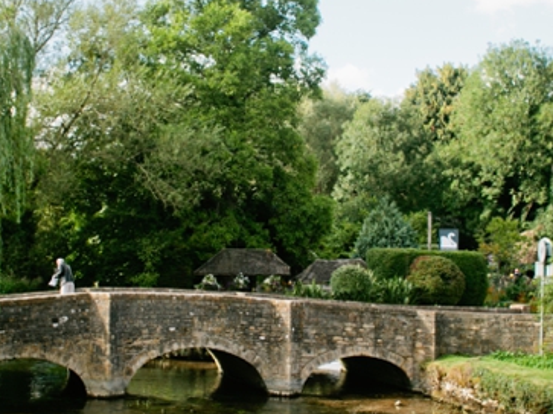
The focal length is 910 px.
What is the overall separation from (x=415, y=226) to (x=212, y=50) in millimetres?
19453

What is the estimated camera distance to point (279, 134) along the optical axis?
3246 centimetres

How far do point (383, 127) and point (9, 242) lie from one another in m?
27.0

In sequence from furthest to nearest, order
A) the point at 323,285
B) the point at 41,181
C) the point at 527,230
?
the point at 527,230 > the point at 323,285 > the point at 41,181

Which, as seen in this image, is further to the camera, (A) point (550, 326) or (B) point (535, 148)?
(B) point (535, 148)

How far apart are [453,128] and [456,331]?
29.3 metres

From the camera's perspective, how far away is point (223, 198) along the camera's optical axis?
32.7 m

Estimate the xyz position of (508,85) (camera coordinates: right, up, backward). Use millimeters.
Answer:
(12644, 6597, -50158)

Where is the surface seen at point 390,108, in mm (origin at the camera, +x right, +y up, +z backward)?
(6420, 5514, -51471)

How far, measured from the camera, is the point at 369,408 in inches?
890

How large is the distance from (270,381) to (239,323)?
1.78 meters

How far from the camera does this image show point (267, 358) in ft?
78.1

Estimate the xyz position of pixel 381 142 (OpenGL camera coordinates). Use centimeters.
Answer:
(577, 355, -5022)

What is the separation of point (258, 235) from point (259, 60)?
6260mm

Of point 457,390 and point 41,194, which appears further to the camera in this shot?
point 41,194

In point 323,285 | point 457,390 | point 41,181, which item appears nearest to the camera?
point 457,390

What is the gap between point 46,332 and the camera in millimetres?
21304

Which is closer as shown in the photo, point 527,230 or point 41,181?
point 41,181

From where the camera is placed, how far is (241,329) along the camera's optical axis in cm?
2360

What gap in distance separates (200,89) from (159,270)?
653 cm

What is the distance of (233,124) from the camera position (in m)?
32.1

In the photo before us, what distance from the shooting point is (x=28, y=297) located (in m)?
21.1

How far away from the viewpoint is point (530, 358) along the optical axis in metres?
23.7
